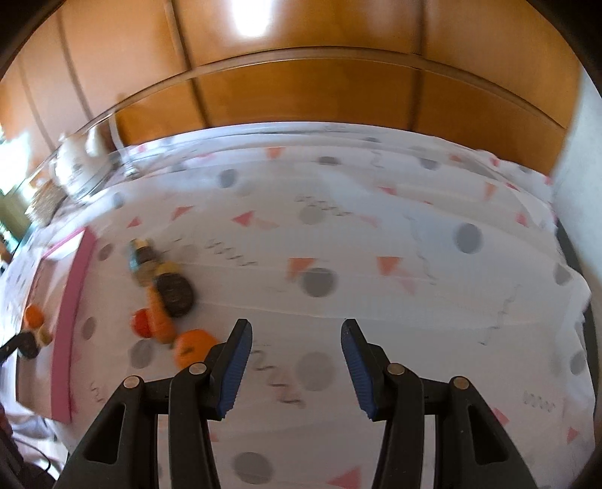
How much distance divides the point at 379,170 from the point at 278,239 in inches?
6.02

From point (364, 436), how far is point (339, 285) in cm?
12.8

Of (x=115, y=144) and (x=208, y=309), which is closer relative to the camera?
(x=208, y=309)

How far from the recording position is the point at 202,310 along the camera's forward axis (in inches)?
7.71

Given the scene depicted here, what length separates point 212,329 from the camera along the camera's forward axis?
7.27 inches

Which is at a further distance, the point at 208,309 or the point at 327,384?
the point at 208,309

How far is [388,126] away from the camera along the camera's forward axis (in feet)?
1.045

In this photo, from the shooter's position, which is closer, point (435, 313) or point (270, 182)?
point (435, 313)

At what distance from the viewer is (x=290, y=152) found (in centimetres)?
27.3

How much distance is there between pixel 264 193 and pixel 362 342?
0.758ft

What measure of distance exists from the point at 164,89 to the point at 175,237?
1.090 ft

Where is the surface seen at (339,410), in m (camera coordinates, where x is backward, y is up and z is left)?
(-0.140, -0.106, -0.032)

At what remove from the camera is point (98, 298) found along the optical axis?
0.208 metres

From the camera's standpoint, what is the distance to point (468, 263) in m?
0.183

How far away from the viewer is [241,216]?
261 mm

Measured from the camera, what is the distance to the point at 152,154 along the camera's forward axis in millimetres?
399

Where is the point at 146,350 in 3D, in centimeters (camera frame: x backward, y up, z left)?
(-17.4, -8.2, 14.1)
